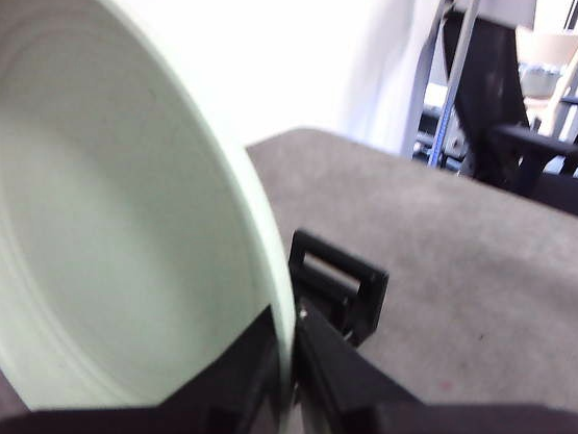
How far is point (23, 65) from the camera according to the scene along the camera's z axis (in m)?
0.150

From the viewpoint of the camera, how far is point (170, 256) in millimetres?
154

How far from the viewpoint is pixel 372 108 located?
1262 millimetres

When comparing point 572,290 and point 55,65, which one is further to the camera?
point 572,290

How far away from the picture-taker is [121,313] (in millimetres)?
176

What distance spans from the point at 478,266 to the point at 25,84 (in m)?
0.591

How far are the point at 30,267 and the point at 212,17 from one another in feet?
2.112

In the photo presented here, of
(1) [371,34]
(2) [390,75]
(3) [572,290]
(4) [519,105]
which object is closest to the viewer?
(3) [572,290]

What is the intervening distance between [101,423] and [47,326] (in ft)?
0.537

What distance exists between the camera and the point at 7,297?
7.80 inches

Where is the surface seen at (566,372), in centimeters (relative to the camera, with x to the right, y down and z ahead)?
(28.3, 15.9, 48.5)

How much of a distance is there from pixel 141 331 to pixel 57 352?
1.92 inches

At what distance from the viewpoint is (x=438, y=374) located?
47.0 centimetres

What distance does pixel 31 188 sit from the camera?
0.578 feet

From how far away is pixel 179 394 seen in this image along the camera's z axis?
0.083 m

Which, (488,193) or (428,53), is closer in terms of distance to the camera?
(488,193)

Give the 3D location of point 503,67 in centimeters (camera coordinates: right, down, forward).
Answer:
(68.1, -47.7, 151.3)
